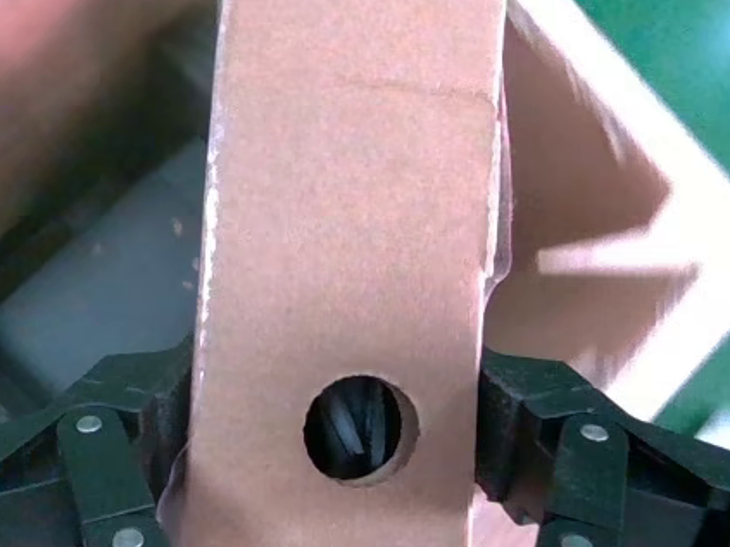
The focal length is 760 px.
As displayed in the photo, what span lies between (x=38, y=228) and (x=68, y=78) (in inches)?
6.31

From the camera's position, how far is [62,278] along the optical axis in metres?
0.54

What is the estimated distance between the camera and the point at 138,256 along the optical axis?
1.819 ft

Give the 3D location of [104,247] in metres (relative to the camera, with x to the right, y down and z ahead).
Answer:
(-0.195, -0.019, 0.548)

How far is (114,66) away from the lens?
0.44 m

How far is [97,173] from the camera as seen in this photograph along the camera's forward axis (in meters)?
0.53

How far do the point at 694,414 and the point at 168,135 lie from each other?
456 mm

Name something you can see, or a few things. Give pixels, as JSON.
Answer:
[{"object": "box", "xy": [352, 232]}]

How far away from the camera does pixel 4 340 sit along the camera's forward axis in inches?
20.70

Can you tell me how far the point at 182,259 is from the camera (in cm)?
56.1

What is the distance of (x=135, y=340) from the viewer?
0.55 m

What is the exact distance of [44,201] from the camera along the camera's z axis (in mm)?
518

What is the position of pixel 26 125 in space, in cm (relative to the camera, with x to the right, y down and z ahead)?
(-19.1, -8.4, 40.9)

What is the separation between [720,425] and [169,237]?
1.475 ft
